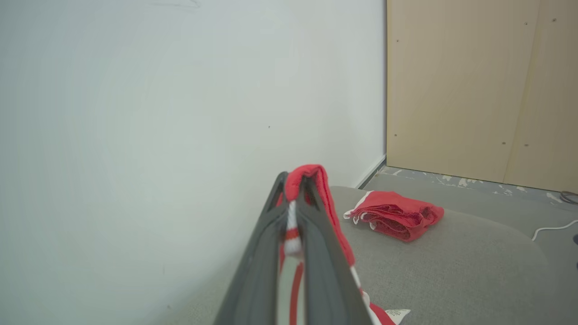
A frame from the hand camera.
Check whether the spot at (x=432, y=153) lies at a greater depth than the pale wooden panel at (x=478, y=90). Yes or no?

Yes.

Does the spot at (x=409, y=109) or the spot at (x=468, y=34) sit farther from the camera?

The spot at (x=409, y=109).

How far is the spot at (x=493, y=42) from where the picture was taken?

Roughly 86.1 cm.

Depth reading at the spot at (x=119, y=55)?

Roughly 37.8 cm.

